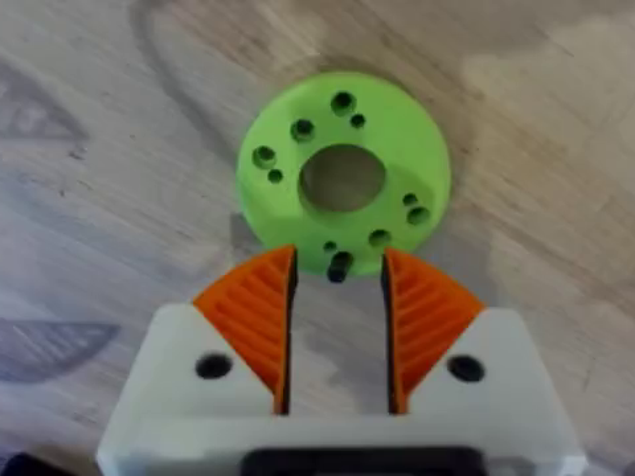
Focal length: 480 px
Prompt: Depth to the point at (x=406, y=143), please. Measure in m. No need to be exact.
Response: 0.20 metres

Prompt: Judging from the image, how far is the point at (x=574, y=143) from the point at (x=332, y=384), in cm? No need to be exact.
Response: 18 centimetres

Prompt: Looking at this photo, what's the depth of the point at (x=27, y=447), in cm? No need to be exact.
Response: 30 centimetres

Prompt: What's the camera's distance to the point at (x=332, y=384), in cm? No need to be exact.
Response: 28 centimetres

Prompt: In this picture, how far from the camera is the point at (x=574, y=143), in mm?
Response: 211 millimetres

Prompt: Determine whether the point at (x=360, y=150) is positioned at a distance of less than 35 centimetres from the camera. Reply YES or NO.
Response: YES

